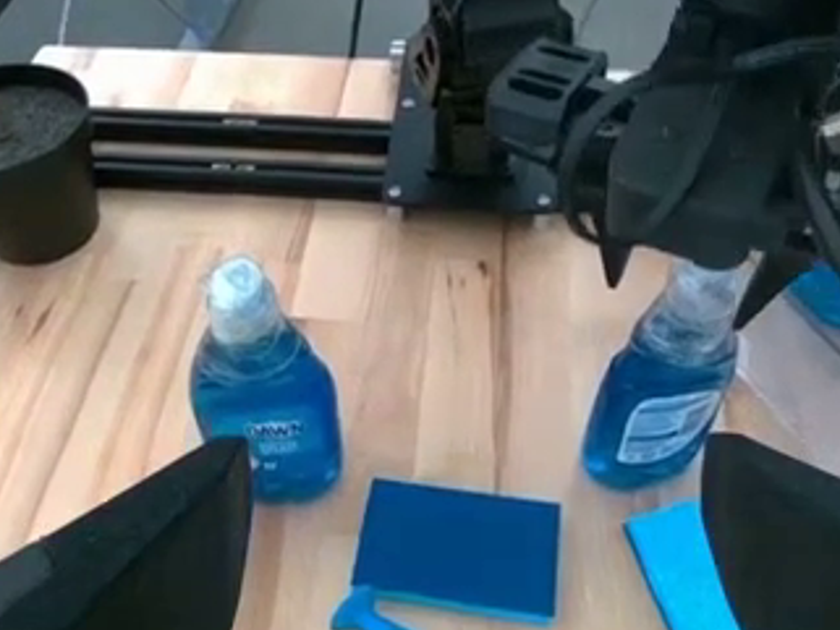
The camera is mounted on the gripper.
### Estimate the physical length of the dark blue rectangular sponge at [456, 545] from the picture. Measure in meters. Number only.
0.103

